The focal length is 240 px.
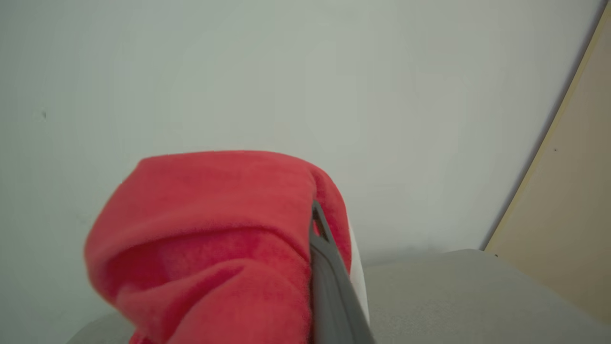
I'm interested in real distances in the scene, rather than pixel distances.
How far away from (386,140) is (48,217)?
623 mm

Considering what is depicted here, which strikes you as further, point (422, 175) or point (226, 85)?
point (422, 175)

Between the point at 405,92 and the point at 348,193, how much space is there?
0.792ft

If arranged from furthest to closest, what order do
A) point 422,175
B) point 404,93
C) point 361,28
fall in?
point 422,175 > point 404,93 > point 361,28

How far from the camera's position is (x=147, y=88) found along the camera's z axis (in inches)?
13.00

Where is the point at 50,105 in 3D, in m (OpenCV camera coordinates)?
(-0.344, -0.117, 0.298)

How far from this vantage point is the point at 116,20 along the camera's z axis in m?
0.287

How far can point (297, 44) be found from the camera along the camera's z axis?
0.371 metres

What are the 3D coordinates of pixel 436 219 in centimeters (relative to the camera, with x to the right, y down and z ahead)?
(40.0, 8.5, 69.7)

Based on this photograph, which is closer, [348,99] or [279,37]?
[279,37]

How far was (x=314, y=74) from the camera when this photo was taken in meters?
0.400

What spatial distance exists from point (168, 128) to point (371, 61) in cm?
37.0

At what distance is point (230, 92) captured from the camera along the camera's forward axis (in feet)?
1.212

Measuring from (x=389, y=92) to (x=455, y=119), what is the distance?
21.8cm

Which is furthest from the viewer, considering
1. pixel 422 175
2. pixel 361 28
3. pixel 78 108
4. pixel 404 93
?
pixel 422 175

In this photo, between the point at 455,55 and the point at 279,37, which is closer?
the point at 279,37

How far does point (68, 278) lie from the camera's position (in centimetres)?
39.9

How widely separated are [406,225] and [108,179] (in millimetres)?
677

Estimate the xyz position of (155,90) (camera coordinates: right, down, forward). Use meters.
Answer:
(-0.217, -0.148, 0.335)

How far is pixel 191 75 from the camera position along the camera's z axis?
34.3 cm

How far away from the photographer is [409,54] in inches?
17.44

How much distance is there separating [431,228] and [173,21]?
0.774m

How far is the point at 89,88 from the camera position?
1.006 ft
